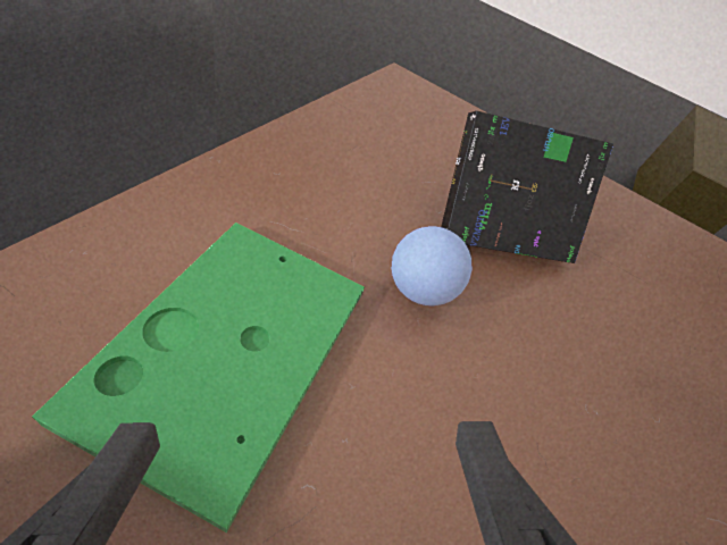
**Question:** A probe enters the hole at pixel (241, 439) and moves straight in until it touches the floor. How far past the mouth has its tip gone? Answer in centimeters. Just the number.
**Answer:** 0.4

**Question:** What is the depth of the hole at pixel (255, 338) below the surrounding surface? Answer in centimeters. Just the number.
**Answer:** 0.4

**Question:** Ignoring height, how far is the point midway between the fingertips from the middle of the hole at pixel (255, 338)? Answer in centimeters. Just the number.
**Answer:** 9.7

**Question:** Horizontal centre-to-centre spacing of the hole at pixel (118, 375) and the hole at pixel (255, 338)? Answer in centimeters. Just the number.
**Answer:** 7.1

